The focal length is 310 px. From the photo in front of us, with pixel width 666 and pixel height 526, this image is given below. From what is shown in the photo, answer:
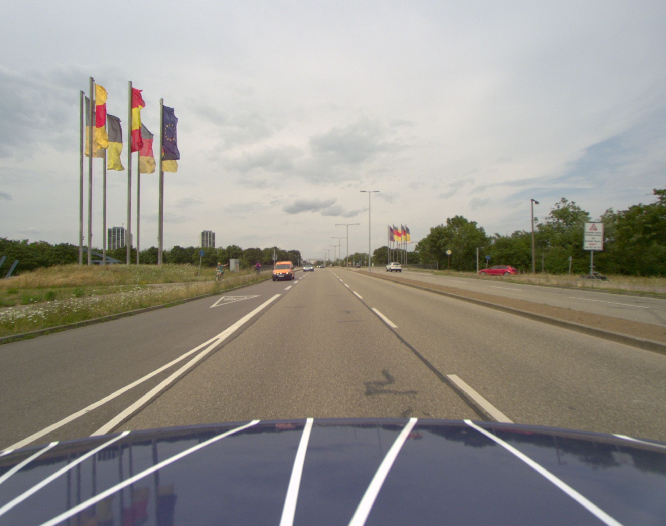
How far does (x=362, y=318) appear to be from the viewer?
30.4 ft

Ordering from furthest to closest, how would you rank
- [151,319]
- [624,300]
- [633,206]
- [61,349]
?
[633,206], [624,300], [151,319], [61,349]

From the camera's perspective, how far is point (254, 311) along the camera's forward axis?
1076 cm

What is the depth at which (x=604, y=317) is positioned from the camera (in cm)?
912

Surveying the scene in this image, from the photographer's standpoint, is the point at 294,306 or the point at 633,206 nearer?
the point at 294,306

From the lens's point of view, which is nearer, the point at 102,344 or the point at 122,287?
the point at 102,344

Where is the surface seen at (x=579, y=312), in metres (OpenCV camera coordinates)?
(7.53, 1.54, 10.08)

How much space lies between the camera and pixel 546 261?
142 ft

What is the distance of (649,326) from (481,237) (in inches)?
1818

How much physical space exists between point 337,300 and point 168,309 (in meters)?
7.08

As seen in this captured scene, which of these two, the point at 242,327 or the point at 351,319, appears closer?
the point at 242,327

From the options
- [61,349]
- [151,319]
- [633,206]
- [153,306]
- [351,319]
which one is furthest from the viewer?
[633,206]

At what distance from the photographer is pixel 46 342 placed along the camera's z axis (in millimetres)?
7138

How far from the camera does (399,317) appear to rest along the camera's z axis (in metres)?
9.39

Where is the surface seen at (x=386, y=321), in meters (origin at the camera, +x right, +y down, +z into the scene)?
(1.46, 1.65, 8.81)

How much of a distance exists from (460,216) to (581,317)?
5252cm

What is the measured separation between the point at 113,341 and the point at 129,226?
27590 millimetres

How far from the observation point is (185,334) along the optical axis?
24.5ft

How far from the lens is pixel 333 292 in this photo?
58.9ft

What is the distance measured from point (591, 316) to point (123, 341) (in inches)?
493

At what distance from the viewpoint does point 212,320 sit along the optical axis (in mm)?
9353

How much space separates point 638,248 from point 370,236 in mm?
32660

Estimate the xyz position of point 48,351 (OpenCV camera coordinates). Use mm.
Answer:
(-6312, 1957, 6279)
